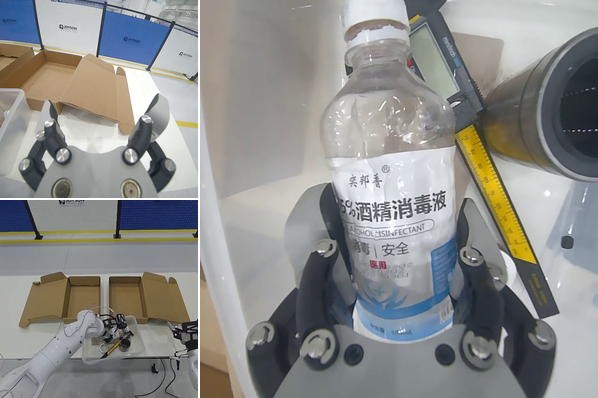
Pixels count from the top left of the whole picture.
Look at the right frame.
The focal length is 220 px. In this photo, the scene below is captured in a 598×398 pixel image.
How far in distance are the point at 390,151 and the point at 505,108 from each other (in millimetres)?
57

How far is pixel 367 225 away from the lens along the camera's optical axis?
0.092 metres

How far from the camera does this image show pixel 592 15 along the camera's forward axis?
0.377ft

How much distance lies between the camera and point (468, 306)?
79mm

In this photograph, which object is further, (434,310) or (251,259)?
(251,259)

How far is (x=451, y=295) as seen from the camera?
0.337 feet

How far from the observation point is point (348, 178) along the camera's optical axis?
0.297 feet

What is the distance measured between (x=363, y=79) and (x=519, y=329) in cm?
11.2

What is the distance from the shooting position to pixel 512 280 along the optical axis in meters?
0.161

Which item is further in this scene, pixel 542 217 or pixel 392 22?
pixel 542 217

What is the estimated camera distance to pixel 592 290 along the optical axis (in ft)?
0.526

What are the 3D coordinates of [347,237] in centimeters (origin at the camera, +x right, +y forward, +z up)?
(-2.4, 10.1, -1.8)

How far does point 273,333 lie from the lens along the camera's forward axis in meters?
0.070

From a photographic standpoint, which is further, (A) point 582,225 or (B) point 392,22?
(A) point 582,225

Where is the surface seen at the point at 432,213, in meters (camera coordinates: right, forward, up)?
(0.014, 0.092, -0.006)

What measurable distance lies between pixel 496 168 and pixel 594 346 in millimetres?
187

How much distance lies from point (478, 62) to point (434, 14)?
3.7 centimetres
